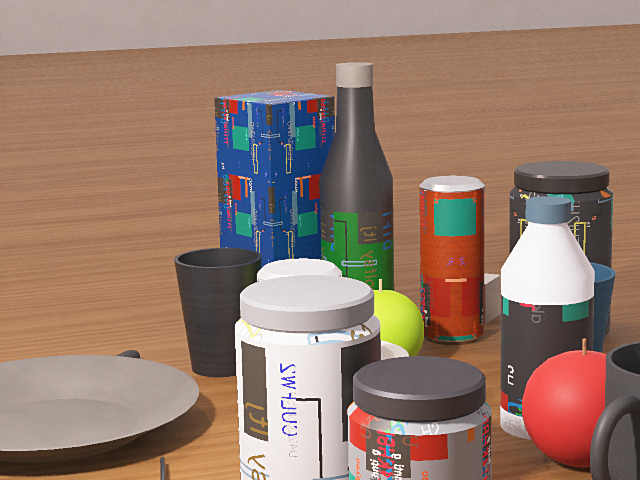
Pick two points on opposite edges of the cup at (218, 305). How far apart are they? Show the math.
Real size ≈ 10.5 cm
Edge pixels: (218, 248), (218, 376)
Apparent size = 376 - 248 = 128 px
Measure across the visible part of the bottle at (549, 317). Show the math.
Real size ≈ 6.1 cm
Edge pixels: (501, 317), (593, 318)
Apparent size = sqrt((593 - 501)^2 + (318 - 317)^2) = 92 px
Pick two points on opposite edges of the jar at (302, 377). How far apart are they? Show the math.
Real size ≈ 6.7 cm
Edge pixels: (237, 377), (352, 377)
Apparent size = 352 - 237 = 115 px
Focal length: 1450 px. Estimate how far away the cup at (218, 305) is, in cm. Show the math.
Depth = focal length * real size / apparent size = 1450 * 10.5 / 128 = 118.9 cm
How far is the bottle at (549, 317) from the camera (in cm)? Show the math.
Depth = focal length * real size / apparent size = 1450 * 6.1 / 92 = 96.1 cm
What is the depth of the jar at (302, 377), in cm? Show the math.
Depth = focal length * real size / apparent size = 1450 * 6.7 / 115 = 84.5 cm
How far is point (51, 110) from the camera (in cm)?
275.4
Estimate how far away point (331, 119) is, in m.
1.209
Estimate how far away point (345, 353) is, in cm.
79.8
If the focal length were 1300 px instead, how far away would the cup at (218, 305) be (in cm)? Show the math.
Depth = focal length * real size / apparent size = 1300 * 10.5 / 128 = 106.6 cm
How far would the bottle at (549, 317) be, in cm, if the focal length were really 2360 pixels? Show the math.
Depth = focal length * real size / apparent size = 2360 * 6.1 / 92 = 156.5 cm
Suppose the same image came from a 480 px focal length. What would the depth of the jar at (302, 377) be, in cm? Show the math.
Depth = focal length * real size / apparent size = 480 * 6.7 / 115 = 28.0 cm
